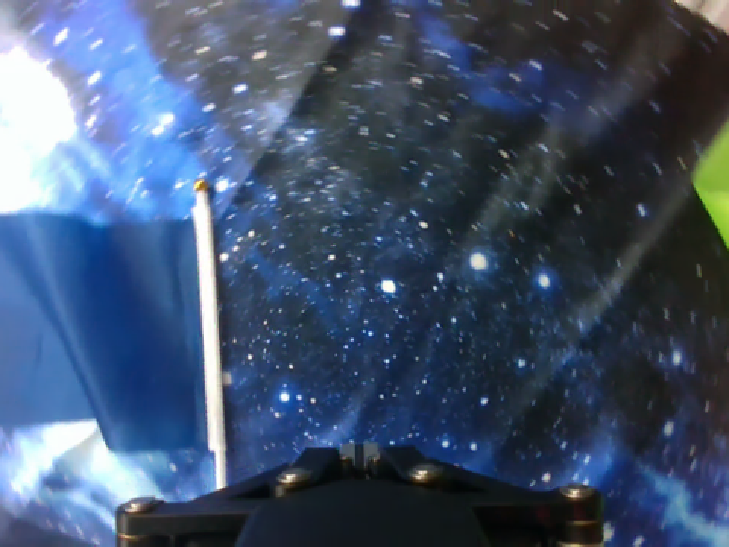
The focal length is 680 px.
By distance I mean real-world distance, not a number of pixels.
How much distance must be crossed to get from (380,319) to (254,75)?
160mm

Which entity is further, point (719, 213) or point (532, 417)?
point (532, 417)

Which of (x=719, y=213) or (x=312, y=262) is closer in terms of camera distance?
(x=719, y=213)

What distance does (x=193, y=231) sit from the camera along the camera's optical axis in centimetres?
40.9

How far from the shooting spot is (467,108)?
38.4 centimetres

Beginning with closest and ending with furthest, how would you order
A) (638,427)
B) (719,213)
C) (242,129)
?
(719,213) → (638,427) → (242,129)

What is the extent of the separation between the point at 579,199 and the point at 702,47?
0.101 metres

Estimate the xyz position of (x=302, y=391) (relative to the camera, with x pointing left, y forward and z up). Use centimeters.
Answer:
(3.6, 40.5, -6.9)

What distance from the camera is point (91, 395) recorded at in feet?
1.283

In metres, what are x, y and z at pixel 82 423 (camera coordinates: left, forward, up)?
(0.172, 0.424, -0.091)

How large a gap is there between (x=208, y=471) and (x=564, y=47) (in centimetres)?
31.8

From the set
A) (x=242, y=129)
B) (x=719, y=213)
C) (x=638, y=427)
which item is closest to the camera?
(x=719, y=213)

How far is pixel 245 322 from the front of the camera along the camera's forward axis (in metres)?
0.408

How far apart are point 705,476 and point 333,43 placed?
31.7 centimetres

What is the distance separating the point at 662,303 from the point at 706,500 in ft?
0.361

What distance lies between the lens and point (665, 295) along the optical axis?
37.3 cm

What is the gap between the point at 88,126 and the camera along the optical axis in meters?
0.416

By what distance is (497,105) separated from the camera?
0.381m

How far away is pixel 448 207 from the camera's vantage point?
1.273 ft

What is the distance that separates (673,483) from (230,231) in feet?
0.941

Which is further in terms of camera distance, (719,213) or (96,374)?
(96,374)

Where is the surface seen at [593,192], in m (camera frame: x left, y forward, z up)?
(-0.126, 0.376, 0.045)

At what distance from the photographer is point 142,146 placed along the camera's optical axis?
16.20 inches
